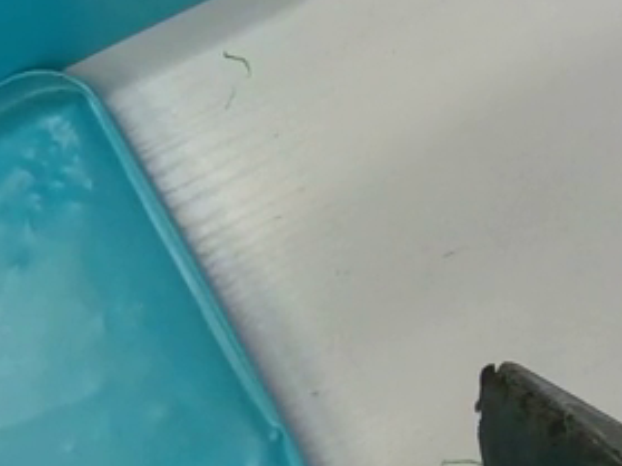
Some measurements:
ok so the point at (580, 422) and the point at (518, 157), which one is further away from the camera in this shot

the point at (518, 157)

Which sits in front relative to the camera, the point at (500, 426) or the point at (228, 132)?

the point at (500, 426)

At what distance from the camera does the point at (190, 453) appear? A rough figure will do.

27 cm

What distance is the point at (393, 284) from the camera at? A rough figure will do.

28 cm

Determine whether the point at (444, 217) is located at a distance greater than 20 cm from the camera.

yes

